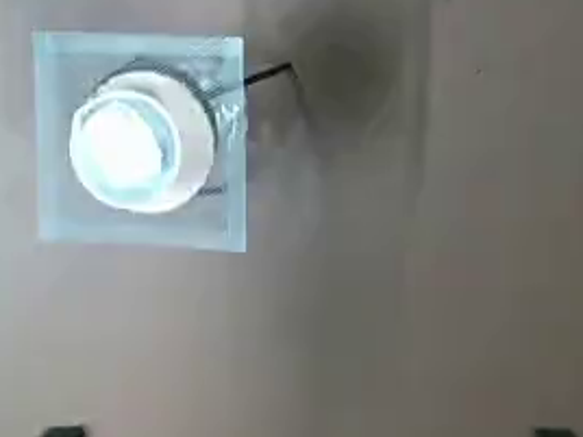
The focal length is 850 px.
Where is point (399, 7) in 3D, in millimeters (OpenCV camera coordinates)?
(76, -148, 578)

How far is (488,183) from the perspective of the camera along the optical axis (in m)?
0.597

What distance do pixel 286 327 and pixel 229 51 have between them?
25.1cm

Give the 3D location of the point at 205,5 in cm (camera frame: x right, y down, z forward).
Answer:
(-6.1, -15.4, 60.4)

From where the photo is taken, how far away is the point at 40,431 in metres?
0.719

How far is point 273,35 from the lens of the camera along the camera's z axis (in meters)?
0.600

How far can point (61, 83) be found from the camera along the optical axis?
0.504 metres

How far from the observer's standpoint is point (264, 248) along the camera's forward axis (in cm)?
64.2

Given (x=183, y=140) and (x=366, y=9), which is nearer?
(x=183, y=140)

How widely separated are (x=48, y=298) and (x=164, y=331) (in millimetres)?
95

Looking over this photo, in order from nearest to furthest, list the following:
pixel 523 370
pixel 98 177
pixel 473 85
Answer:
1. pixel 98 177
2. pixel 473 85
3. pixel 523 370

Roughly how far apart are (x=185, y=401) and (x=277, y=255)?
144mm

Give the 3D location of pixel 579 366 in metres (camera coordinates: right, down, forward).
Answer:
(0.214, 0.110, 0.619)

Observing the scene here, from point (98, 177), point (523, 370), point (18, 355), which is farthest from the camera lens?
point (18, 355)

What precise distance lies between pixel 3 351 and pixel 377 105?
0.362m

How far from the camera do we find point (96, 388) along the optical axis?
0.699 meters

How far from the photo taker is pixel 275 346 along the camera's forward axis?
66.1cm

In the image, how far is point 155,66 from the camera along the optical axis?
494 millimetres

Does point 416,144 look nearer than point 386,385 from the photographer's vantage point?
Yes

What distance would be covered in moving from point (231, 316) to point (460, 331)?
174 millimetres

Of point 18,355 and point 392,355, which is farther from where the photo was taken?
point 18,355

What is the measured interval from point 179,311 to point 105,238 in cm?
16.0

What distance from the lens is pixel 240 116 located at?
48.9 cm
